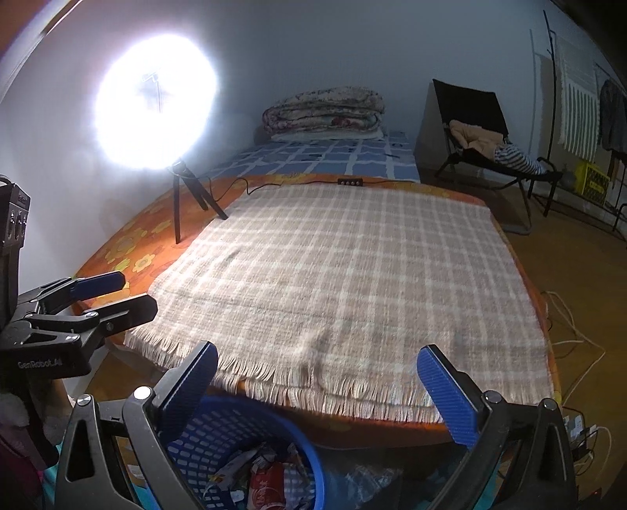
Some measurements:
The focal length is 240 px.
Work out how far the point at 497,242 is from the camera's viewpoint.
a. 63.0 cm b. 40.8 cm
b
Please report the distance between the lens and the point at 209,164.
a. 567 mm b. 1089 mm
b
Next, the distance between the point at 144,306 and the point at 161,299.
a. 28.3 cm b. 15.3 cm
a
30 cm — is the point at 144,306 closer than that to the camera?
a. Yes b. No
a
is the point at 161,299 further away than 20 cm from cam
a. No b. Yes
b
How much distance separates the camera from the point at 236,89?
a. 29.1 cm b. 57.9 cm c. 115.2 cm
c
